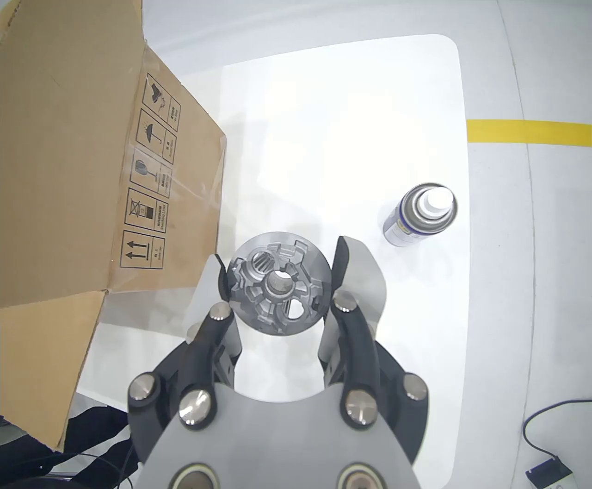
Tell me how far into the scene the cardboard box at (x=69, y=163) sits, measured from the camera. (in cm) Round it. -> roughly 14 cm
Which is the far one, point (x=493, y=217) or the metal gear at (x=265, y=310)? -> point (x=493, y=217)
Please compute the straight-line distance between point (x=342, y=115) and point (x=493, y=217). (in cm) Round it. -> roughly 81 cm
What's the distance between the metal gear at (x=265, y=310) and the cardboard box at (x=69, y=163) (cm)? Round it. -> roughly 17 cm
